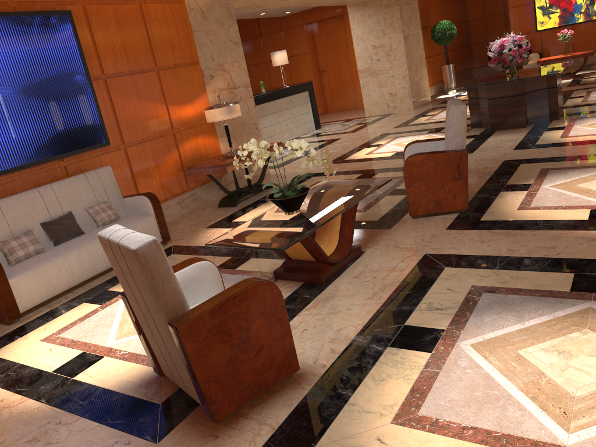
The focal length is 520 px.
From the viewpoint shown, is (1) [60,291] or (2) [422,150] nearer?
(1) [60,291]

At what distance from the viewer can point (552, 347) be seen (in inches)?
98.8

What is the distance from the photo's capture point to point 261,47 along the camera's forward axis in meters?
15.9

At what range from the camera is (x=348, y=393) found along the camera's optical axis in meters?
2.48

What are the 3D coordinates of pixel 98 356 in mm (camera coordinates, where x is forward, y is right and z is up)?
(3383, -1312, -1008)

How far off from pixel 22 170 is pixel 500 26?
53.9ft

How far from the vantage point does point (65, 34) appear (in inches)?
212

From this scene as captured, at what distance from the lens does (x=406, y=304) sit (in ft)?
10.6

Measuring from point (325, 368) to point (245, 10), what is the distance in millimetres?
10086

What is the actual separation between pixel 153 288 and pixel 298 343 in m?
1.09

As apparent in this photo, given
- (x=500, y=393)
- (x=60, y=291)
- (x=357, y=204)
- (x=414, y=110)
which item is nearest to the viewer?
(x=500, y=393)

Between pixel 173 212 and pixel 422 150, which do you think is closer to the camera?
pixel 422 150

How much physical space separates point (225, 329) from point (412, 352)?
1011mm

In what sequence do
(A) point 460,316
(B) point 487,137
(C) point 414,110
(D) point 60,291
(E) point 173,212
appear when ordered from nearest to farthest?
(A) point 460,316, (D) point 60,291, (E) point 173,212, (B) point 487,137, (C) point 414,110

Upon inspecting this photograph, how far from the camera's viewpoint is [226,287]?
408cm

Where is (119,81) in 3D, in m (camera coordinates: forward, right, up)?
(5.97, -2.07, 1.40)

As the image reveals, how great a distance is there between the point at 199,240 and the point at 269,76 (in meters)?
11.5

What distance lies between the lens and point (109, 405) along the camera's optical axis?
2.80 metres

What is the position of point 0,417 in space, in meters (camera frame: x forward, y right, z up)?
(2.91, -1.68, -1.21)

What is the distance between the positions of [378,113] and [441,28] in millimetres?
2993

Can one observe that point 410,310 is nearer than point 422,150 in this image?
Yes

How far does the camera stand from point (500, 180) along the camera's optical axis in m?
5.37

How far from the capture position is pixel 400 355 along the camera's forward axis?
270 centimetres
